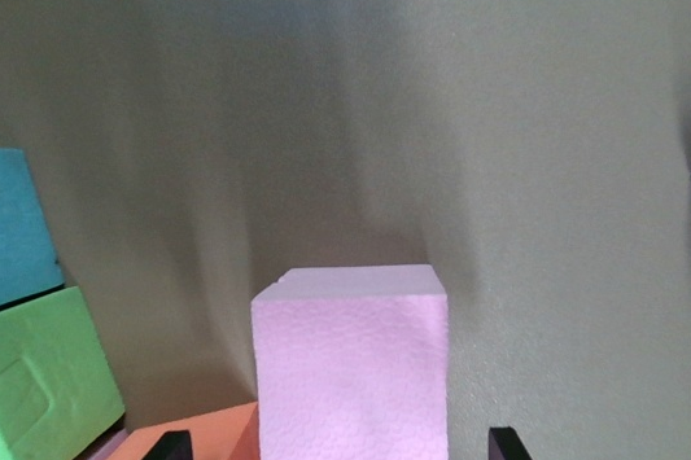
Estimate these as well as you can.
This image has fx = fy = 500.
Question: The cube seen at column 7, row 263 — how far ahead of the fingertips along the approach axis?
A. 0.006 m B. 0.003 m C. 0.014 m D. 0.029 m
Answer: D

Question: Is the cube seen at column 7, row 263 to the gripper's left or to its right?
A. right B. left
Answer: B

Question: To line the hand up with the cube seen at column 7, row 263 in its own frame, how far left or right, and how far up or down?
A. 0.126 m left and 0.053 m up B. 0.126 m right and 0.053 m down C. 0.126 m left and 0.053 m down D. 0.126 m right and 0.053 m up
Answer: A

